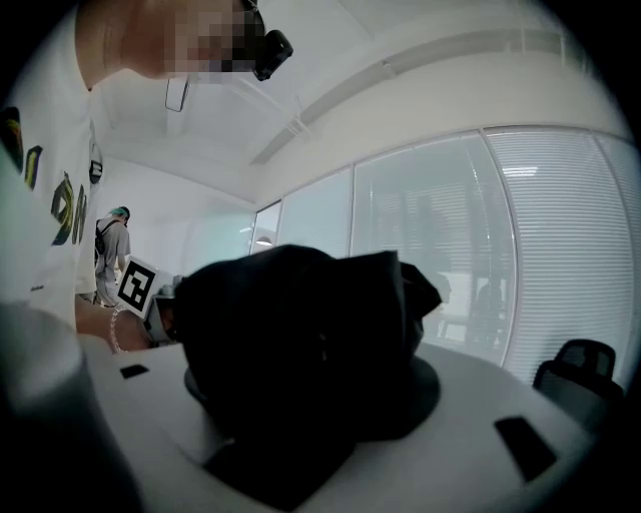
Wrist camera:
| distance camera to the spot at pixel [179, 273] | 172.0 centimetres |
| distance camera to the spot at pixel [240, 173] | 238.7 centimetres |
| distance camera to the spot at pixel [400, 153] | 95.3 centimetres |
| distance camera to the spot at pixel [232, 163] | 227.1 centimetres |
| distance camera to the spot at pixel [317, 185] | 152.1 centimetres |
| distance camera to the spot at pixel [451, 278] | 67.3 centimetres |
